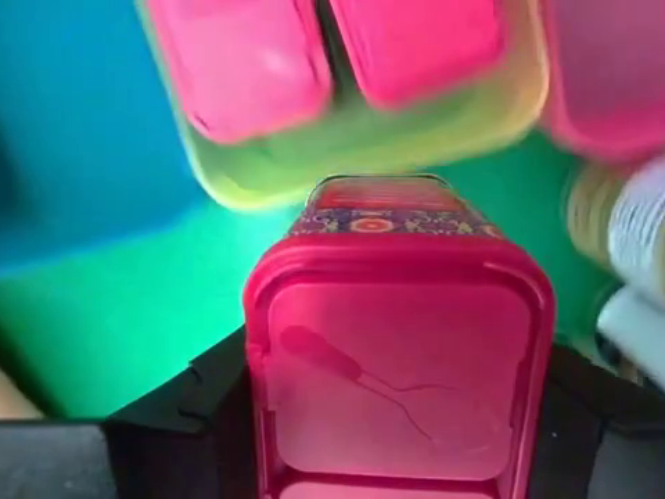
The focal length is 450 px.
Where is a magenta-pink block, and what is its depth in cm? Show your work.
Position in the image: (395, 363)
Endpoints: (245, 337), (552, 337)
Size in pixels = 552 - 245 = 307 px
True size ≈ 4.5 cm
Depth = focal length · true size / size in pixels = 450 · 4.5 / 307 = 6.6 cm
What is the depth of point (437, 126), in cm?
15.4
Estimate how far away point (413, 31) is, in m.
0.132
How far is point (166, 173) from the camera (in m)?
0.231
